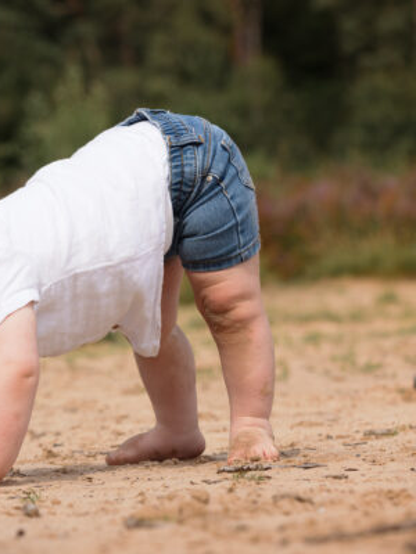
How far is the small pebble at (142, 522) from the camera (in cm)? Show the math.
Endpoints: (123, 522), (157, 522)
Physical span ≈ 6.2 cm
Span in pixels = 157 - 123 = 34 px
Focal length ≈ 2090 px
Distance = focal length * physical span / span in pixels = 2090 * 6.2 / 34 = 381.1 cm
